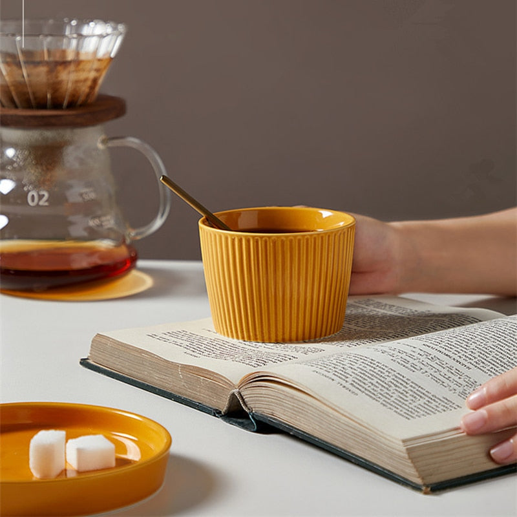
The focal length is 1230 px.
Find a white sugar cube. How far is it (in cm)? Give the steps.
Position in the image: (90, 452)
Edges: (66, 452), (114, 453)
Size in pixels = sqrt((114 - 66)^2 + (453 - 452)^2) = 48 px
Real size ≈ 2.1 cm
Depth = focal length * real size / size in pixels = 1230 * 2.1 / 48 = 53.8 cm
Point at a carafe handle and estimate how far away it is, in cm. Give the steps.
Position in the image: (158, 174)
Edges: (132, 136), (157, 228)
Size in pixels = sqrt((157 - 132)^2 + (228 - 136)^2) = 95 px
Real size ≈ 6.9 cm
Depth = focal length * real size / size in pixels = 1230 * 6.9 / 95 = 89.3 cm
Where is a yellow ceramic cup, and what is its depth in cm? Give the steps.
Position in the image: (278, 271)
Edges: (207, 283), (351, 260)
Size in pixels = sqrt((351 - 207)^2 + (283 - 260)^2) = 146 px
Real size ≈ 8.3 cm
Depth = focal length * real size / size in pixels = 1230 * 8.3 / 146 = 69.9 cm
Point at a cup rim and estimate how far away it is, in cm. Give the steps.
Position in the image: (277, 234)
Edges: (198, 222), (355, 221)
Size in pixels = sqrt((355 - 198)^2 + (222 - 221)^2) = 157 px
Real size ≈ 9.1 cm
Depth = focal length * real size / size in pixels = 1230 * 9.1 / 157 = 71.3 cm
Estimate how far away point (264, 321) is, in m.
0.693
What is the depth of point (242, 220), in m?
0.740
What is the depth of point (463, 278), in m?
0.862
